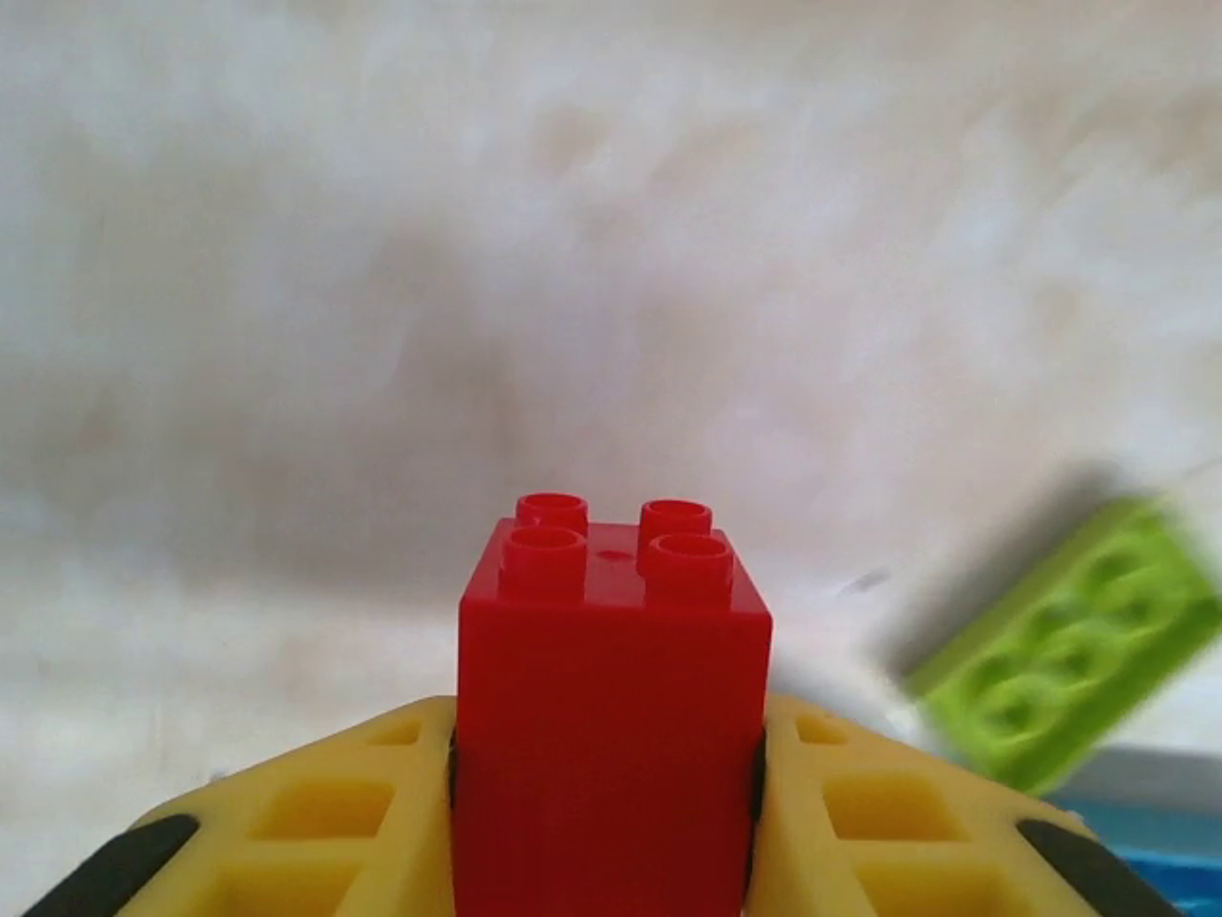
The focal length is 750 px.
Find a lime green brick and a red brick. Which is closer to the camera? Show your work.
Lime green brick: pixel (1072, 640), depth ≈ 15.2 cm
Red brick: pixel (611, 669), depth ≈ 7.8 cm
Compare the depths: 7.8 < 15.2
Closer to the camera: red brick
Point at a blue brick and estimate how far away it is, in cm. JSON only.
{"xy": [1146, 841], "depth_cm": 14.7}
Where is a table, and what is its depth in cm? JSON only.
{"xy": [384, 287], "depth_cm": 15.1}
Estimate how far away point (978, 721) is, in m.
0.15
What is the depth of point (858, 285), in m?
0.16
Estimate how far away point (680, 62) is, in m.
0.15
